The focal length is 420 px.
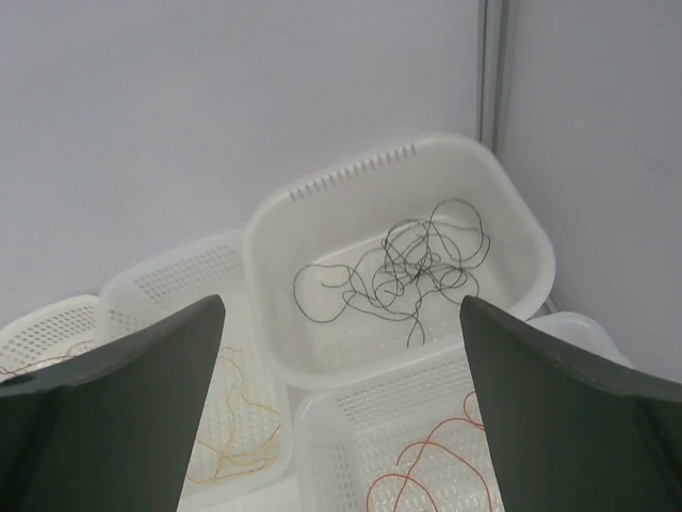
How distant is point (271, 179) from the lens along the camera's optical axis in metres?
0.577

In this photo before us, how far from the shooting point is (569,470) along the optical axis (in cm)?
7.8

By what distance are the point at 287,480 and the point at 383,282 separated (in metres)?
0.309

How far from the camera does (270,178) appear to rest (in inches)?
22.61

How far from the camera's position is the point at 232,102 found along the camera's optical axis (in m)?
0.468

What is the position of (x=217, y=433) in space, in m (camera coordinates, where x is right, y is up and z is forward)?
(-0.178, -0.247, 0.581)

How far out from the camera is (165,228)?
23.74 inches

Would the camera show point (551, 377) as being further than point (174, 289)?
No

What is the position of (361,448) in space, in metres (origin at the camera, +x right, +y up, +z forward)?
(0.023, -0.241, 0.523)

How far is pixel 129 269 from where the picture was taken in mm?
652

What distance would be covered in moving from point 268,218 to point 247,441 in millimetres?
312

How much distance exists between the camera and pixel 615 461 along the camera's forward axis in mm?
65

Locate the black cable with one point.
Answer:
(410,261)

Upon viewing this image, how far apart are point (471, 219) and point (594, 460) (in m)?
0.612

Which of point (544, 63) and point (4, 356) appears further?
point (4, 356)

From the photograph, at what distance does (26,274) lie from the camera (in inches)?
24.02

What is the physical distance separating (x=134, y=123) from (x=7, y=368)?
20.41 inches

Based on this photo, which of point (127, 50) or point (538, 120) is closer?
point (127, 50)
